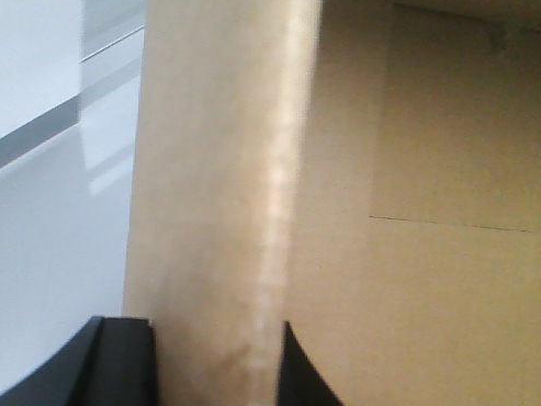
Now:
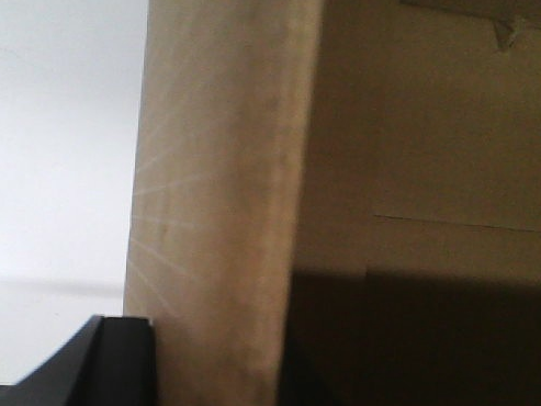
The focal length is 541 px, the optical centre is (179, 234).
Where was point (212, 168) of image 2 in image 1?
[200, 110]
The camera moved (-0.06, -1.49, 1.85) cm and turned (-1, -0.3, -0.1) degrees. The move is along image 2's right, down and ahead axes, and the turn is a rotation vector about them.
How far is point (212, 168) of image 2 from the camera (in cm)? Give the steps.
Match in image 1: (200, 110)
Lens distortion: small
With the camera's turn undone = (200, 110) rotated by (1, 0.3, 0.1) degrees = (203, 100)
Shift in y = 100 - 168 = -68 px
Pixels from centre = 100 - 234 = -134 px
Depth = (focal length * move down - pixels from centre * move ahead) / shift = (541 * (-1.49) - (-134) * 1.85) / (-68) = (-806.09 - (-247.9)) / (-68) = -558.19 / (-68) = 8.2 cm
